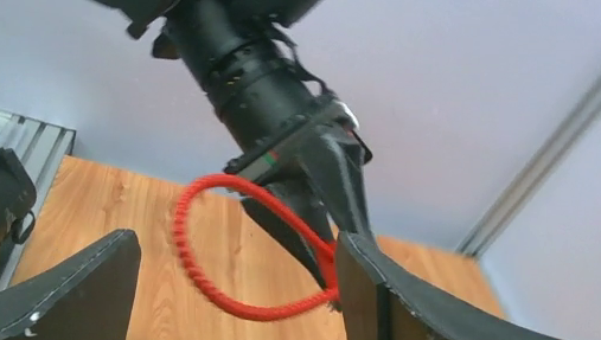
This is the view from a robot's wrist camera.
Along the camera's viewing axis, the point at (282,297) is 65.4 cm out.
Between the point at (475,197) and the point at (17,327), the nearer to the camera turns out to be the point at (17,327).
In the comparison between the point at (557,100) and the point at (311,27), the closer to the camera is the point at (311,27).
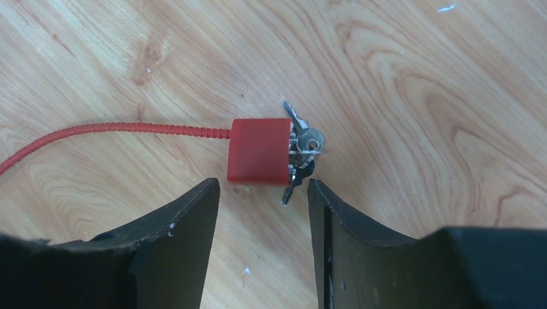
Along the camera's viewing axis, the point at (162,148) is 17.0 cm out.
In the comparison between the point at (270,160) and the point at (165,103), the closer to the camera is the point at (270,160).
